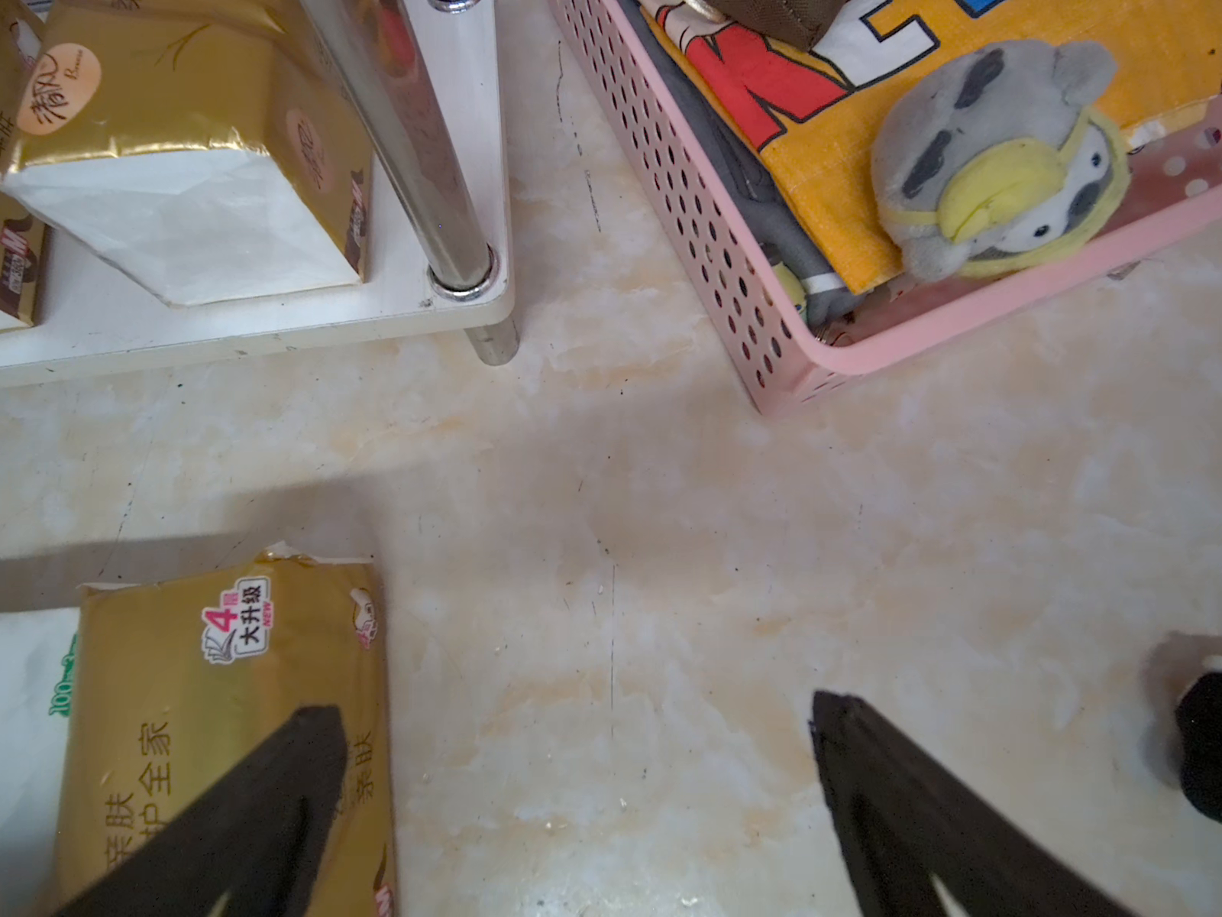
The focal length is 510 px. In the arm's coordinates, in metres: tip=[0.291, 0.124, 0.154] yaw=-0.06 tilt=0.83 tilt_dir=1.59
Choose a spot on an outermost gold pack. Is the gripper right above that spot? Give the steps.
Outermost gold pack: pixel (205, 654)
Spot straight below the gripper: (602, 696)
Error right in the picture ≈ -0.129 m
Error up in the picture ≈ 0.014 m
Picture right, in the arm's axes = (cos(yaw), sin(yaw)) = (cos(-0.06), sin(-0.06)) = (0.998, -0.060)
Picture up, in the arm's axes = (-sin(yaw), cos(yaw)) = (0.060, 0.998)
Move = error right × picture right + error up × picture up = -0.129 × (0.998, -0.060) + 0.014 × (0.060, 0.998) = (-0.128, 0.022) m
Target = tip + move = (0.291, 0.124) + (-0.128, 0.022) = (0.163, 0.146) m
Length of the move = √((-0.128)² + 0.022²) = 0.130 m
Lined up (within 0.02 m)? 0.130 ≥ 0.02, so no
